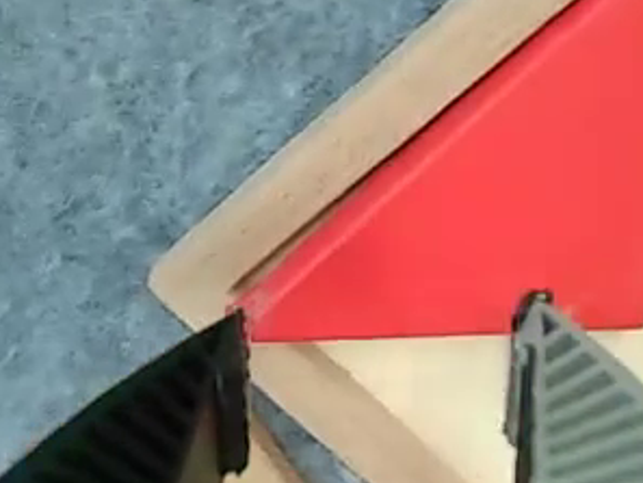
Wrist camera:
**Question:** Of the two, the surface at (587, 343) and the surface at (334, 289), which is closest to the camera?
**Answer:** surface at (587, 343)

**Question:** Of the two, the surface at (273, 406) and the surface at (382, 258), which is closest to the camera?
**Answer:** surface at (382, 258)

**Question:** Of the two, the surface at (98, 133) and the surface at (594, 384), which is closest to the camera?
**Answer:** surface at (594, 384)

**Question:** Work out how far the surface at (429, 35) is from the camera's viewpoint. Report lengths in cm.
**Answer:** 13.9

